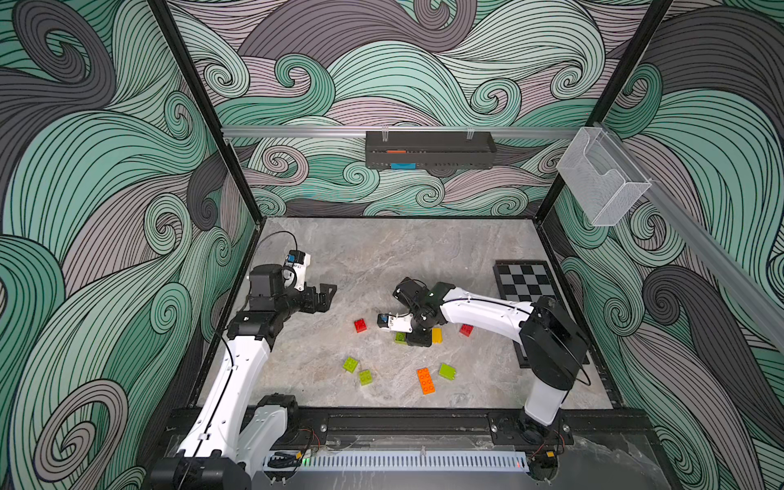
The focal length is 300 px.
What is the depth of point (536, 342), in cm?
45.6
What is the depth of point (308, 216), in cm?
126.3
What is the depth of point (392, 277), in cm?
105.0
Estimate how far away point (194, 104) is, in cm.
87.4
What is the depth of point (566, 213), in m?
1.110
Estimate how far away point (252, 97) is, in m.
0.902
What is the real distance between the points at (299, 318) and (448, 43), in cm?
90.7
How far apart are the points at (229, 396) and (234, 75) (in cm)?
84.8
